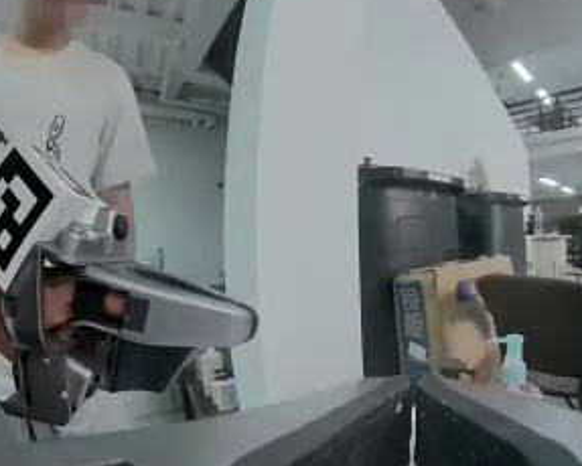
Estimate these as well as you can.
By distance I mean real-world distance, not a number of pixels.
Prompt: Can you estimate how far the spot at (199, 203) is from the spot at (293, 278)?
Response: 370.0 centimeters

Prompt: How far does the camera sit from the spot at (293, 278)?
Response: 60.5 centimeters

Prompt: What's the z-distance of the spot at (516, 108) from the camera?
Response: 458.8 centimeters

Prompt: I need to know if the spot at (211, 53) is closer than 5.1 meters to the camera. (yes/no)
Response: Yes

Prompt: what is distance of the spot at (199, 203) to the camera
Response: 408.8 centimeters

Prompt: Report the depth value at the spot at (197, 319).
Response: 18.8 centimeters

